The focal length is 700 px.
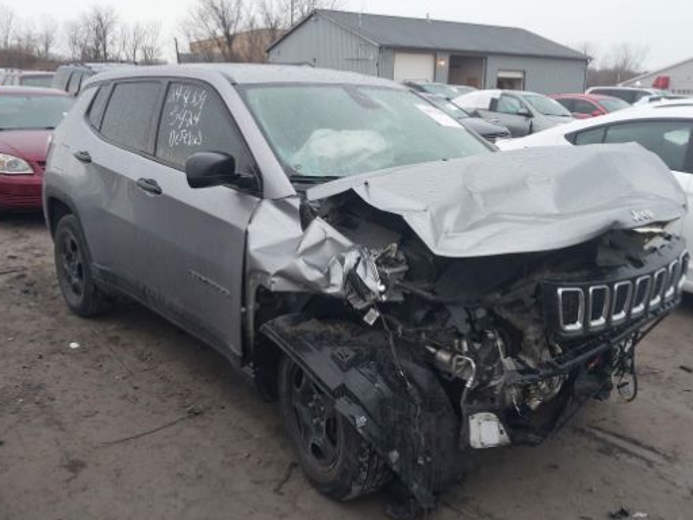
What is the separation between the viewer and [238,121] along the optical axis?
11.5 feet

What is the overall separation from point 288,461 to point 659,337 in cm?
304

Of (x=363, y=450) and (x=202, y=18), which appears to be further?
(x=202, y=18)

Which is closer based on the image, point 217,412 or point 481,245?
point 481,245

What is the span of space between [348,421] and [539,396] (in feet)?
2.53

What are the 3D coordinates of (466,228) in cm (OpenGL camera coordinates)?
(45, 12, -262)

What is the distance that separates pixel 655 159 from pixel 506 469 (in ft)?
5.38

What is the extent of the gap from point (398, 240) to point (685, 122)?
3.82 meters

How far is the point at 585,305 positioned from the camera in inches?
99.3

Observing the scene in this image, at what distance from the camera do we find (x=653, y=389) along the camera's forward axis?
13.7ft

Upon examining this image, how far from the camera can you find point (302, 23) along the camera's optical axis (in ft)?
125

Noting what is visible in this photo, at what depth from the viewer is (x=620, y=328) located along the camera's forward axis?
2.85 m

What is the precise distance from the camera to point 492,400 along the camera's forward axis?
2.62 metres

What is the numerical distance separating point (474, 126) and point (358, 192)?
7.78 feet

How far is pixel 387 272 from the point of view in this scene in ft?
8.73

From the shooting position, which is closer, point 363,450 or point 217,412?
point 363,450

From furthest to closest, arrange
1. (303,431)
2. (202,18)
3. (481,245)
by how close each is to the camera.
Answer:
1. (202,18)
2. (303,431)
3. (481,245)

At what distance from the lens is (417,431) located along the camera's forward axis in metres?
2.65

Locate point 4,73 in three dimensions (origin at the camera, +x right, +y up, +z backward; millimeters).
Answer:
(-9130, 4968, -18803)

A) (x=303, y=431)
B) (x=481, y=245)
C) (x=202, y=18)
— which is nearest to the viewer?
(x=481, y=245)

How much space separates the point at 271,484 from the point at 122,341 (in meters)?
2.09

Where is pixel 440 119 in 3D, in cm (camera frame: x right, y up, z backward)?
(57, 84, -423)

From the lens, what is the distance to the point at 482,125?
16.5 ft
